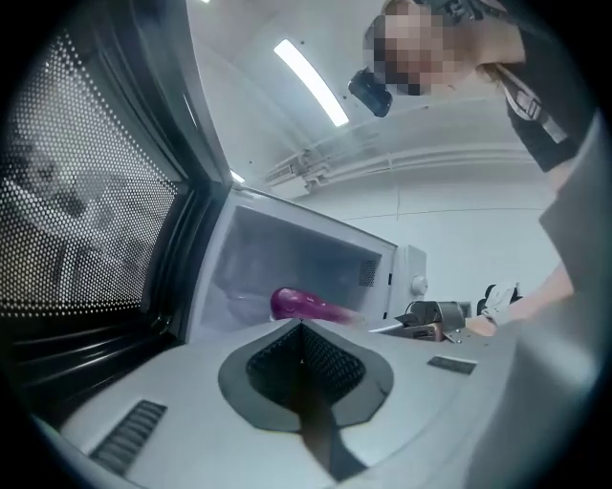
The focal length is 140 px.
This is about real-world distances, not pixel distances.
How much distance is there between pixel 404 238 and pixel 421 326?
81.42 inches

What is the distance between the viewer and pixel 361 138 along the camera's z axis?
214.1cm

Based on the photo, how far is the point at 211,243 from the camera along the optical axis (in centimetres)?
16.6

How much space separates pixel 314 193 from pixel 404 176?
6.318 ft

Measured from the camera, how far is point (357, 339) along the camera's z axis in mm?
68

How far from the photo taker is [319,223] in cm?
23.0

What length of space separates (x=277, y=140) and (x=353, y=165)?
1.629m

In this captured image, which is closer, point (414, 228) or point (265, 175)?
point (414, 228)

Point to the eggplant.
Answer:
[307, 307]

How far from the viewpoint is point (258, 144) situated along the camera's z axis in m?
2.691

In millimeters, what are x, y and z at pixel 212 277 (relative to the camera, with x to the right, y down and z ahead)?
(-124, 43, 169)

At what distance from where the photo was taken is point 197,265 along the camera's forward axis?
0.146 metres

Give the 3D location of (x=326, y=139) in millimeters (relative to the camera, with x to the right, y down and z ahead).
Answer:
(317, -1646, 1956)

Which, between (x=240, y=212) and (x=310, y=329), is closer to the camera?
(x=310, y=329)

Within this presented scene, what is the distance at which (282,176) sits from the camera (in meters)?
2.852

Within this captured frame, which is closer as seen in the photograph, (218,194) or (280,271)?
(218,194)

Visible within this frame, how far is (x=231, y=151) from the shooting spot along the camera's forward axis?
290.4cm

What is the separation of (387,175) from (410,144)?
2.278 ft
